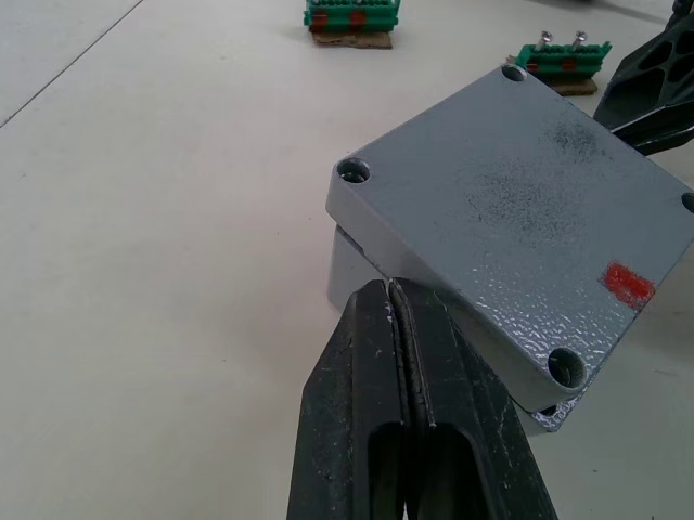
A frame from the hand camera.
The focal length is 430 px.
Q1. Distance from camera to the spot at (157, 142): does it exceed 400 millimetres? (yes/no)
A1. no

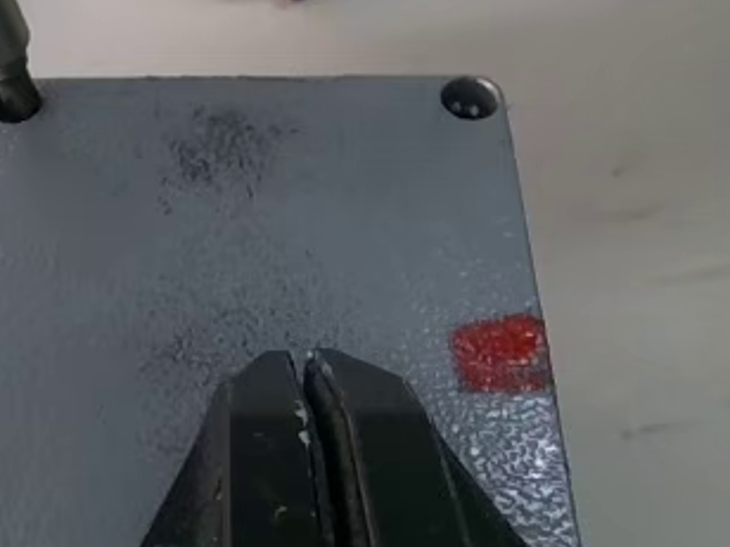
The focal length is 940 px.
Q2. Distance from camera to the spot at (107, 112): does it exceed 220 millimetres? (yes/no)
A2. no

